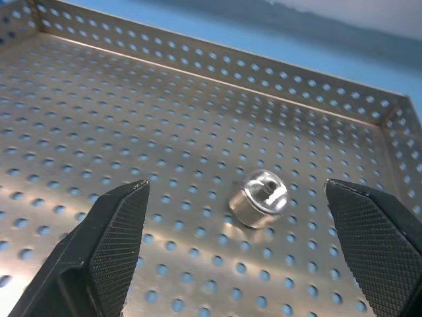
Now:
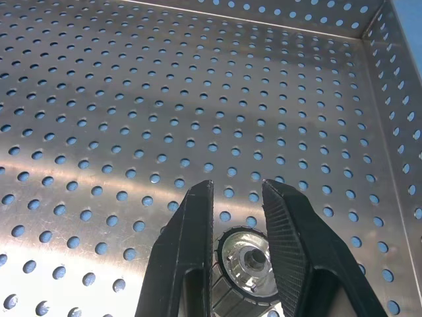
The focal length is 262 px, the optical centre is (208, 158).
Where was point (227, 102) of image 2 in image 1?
hidden
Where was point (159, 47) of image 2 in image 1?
[199, 116]
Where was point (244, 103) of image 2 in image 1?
hidden
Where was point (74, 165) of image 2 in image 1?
hidden
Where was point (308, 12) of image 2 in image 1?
[333, 98]
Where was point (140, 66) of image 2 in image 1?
[181, 133]
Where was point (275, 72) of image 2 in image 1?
[305, 151]
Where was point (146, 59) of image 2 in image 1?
[187, 126]
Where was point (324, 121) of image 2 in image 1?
hidden
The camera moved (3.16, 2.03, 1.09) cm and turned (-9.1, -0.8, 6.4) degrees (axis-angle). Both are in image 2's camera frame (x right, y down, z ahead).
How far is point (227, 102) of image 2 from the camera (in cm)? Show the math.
Match in image 1: hidden, so can't triangulate
Depth by eye ≈ 20.3 cm
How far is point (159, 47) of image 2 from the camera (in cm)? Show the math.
Match in image 1: (199, 116)
Lens distortion: small
Without the rotation = (199, 116) rotated by (9.1, 0.8, -6.4) degrees = (195, 73)
Disparity in x = 195 − 159 = 36 px
Pixels from centre = 195 − 208 = -13 px
Depth = (focal length × move right − pixels from centre × move ahead) ÷ disparity = (262 × 3.16 − (-13) × 1.09) ÷ 36 = (827.92 − (-14.17)) ÷ 36 = 842.09 ÷ 36 = 23.4 cm
